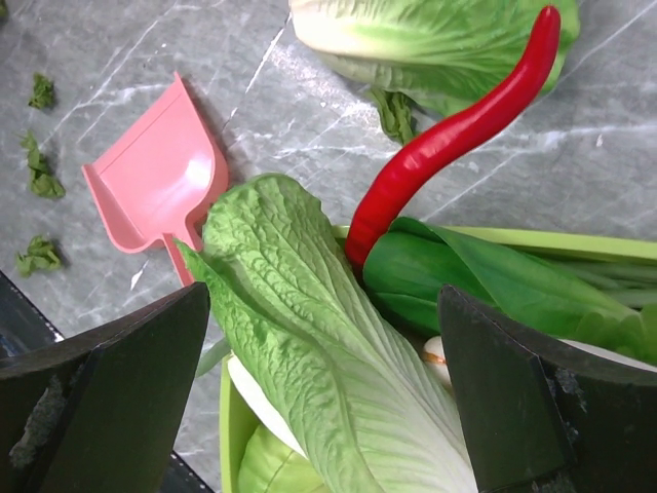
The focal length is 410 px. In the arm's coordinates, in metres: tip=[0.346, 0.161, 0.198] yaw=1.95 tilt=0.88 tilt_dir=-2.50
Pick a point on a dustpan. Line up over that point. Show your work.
Dustpan: at (156, 182)
Going straight down, the gripper lands at: (369, 273)
Gap right in the picture ≈ -0.237 m
Gap up in the picture ≈ 0.071 m
Picture right, in the arm's axes = (cos(yaw), sin(yaw)) = (cos(1.95), sin(1.95)) = (-0.370, 0.929)
Picture up, in the arm's axes = (-sin(yaw), cos(yaw)) = (-0.929, -0.370)
Move = gap right × picture right + gap up × picture up = -0.237 × (-0.370, 0.929) + 0.071 × (-0.929, -0.370) = (0.022, -0.246) m
New position = tip + move = (0.346, 0.161) + (0.022, -0.246) = (0.368, -0.085) m
Distance to move = √(0.022² + (-0.246)²) = 0.247 m
Already lined up (within 0.02 m)? 0.247 ≥ 0.02, so no
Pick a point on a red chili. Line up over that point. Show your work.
Red chili: at (462, 133)
Going straight down, the gripper lands at: (369, 273)
Gap right in the picture ≈ 0.048 m
Gap up in the picture ≈ 0.066 m
Picture right, in the arm's axes = (cos(yaw), sin(yaw)) = (cos(1.95), sin(1.95)) = (-0.370, 0.929)
Picture up, in the arm's axes = (-sin(yaw), cos(yaw)) = (-0.929, -0.370)
Move = gap right × picture right + gap up × picture up = 0.048 × (-0.370, 0.929) + 0.066 × (-0.929, -0.370) = (-0.079, 0.020) m
New position = tip + move = (0.346, 0.161) + (-0.079, 0.020) = (0.267, 0.181) m
Distance to move = √((-0.079)² + 0.020²) = 0.081 m
Already lined up (within 0.02 m)? 0.081 ≥ 0.02, so no
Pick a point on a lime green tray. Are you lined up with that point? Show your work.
Lime green tray: at (238, 423)
Going straight down, the gripper lands at: (369, 273)
Gap right in the picture ≈ -0.108 m
Gap up in the picture ≈ -0.118 m
Picture right, in the arm's axes = (cos(yaw), sin(yaw)) = (cos(1.95), sin(1.95)) = (-0.370, 0.929)
Picture up, in the arm's axes = (-sin(yaw), cos(yaw)) = (-0.929, -0.370)
Move = gap right × picture right + gap up × picture up = -0.108 × (-0.370, 0.929) + (-0.118) × (-0.929, -0.370) = (0.150, -0.057) m
New position = tip + move = (0.346, 0.161) + (0.150, -0.057) = (0.496, 0.104) m
Distance to move = √(0.150² + (-0.057)²) = 0.160 m
Lined up (within 0.02 m)? 0.160 ≥ 0.02, so no
